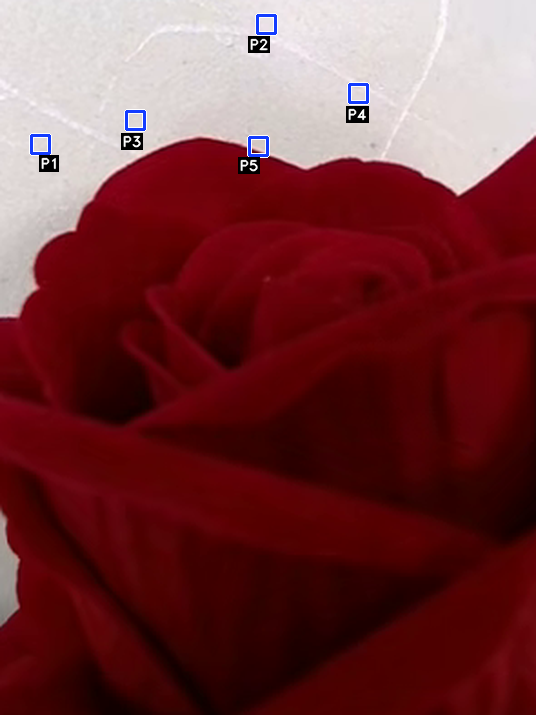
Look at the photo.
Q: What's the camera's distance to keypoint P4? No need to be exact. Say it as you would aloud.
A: Eleven centimetres.
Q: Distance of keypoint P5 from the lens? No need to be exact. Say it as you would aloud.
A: Eleven centimetres.
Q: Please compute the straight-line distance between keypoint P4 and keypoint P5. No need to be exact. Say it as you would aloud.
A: Two centimetres.
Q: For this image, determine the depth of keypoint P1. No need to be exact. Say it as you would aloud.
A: Ten centimetres.
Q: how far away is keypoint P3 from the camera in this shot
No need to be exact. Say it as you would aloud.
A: Eleven centimetres.
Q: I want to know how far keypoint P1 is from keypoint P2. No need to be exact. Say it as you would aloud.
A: Four centimetres.
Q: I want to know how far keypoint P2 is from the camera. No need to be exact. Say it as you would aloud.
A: Eleven centimetres.
